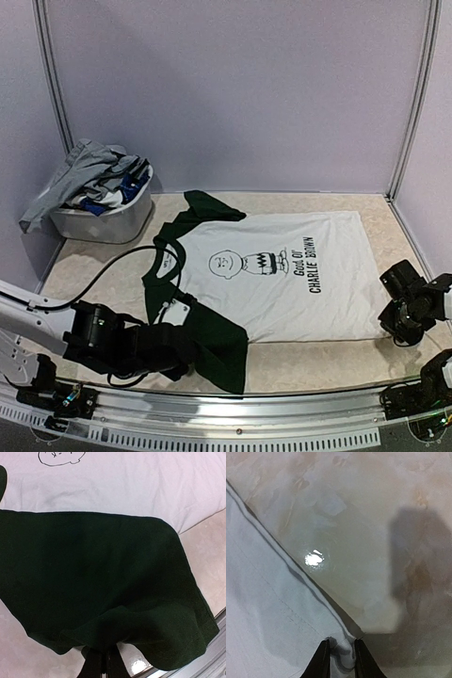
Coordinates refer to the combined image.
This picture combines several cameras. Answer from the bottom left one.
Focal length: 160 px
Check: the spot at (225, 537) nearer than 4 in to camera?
No.
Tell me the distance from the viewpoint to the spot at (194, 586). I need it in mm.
The spot at (194, 586) sits about 166 mm away.
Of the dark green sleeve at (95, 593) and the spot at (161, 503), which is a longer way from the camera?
The spot at (161, 503) lies farther out.
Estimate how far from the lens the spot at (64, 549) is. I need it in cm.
Somewhere near 18.5 cm.
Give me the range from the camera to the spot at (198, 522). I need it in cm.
That's 20.8 cm.
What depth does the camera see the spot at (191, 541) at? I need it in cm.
The depth is 19.9 cm.
